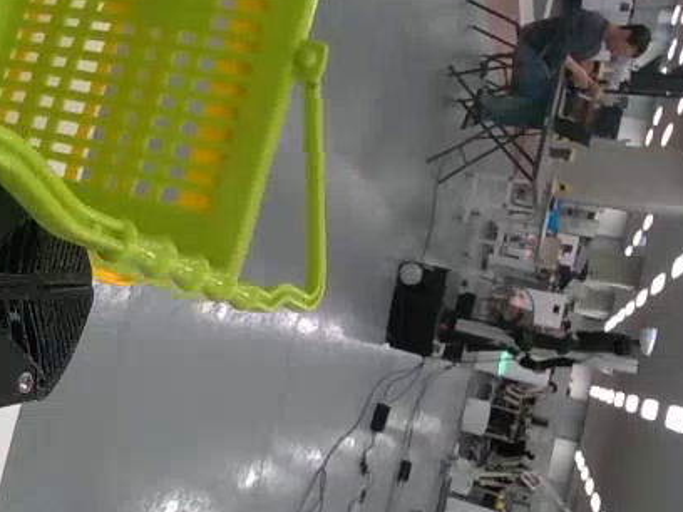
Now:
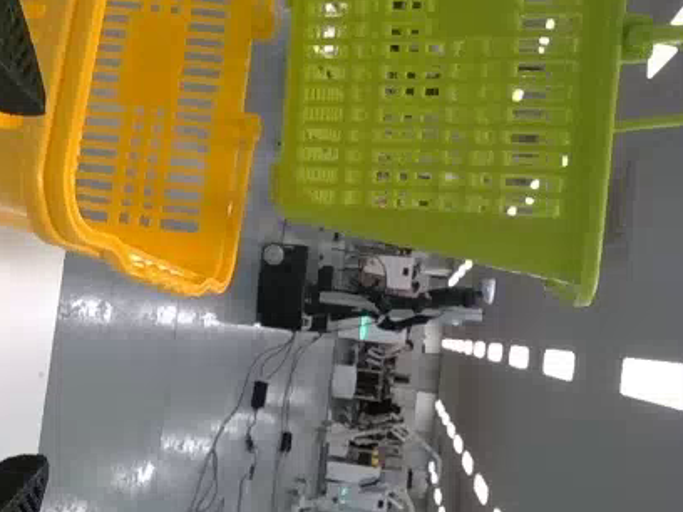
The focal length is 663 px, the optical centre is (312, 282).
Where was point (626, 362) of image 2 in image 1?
out of view
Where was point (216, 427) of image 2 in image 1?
[329, 445]
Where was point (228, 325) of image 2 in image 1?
[353, 341]
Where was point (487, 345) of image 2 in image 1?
[641, 400]
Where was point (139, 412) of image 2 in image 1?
[247, 418]
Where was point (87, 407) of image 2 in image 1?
[192, 405]
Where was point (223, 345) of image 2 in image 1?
[345, 361]
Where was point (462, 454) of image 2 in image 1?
out of view
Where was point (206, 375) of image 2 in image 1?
[324, 390]
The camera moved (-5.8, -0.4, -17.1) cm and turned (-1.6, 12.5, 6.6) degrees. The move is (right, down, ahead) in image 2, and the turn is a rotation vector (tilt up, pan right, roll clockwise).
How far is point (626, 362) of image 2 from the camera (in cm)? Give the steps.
Same point in image 1: out of view, so can't triangulate
Depth by eye ≈ 479.3 cm
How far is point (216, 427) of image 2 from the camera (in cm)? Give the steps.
Same point in image 1: (329, 445)
Lens distortion: small
Corrected for the turn = (329, 445) rotated by (1.6, -12.5, -6.6) degrees = (201, 433)
Parallax in x = 201 - 216 = -15 px
Pixels from centre = 201 - 312 = -111 px
Depth = (focal length * move right - pixels from centre * move ahead) / parallax = (663 * (-5.8) - (-111) * (-17.1)) / (-15) = (-3845.4 - 1898.1) / (-15) = -5743.5 / (-15) = 382.9 cm
